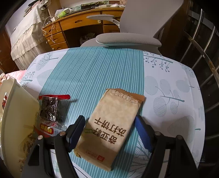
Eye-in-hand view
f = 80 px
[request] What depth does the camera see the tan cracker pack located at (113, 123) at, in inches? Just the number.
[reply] 4.2
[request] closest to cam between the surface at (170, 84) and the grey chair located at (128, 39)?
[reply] surface at (170, 84)
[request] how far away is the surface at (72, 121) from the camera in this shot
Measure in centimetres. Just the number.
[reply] 12.4
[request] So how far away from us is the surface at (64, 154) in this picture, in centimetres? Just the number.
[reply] 4.6
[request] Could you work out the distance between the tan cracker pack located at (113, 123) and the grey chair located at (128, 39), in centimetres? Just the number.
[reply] 21.1
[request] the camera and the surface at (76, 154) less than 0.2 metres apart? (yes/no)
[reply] Yes
